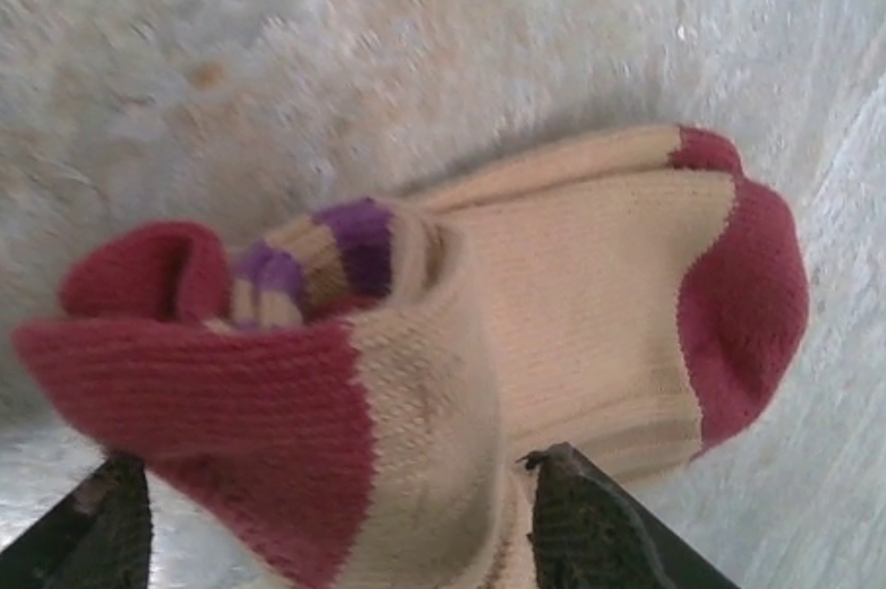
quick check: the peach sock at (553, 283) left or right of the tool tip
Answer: right
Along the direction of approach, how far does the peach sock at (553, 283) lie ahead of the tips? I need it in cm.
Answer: ~6.6 centimetres
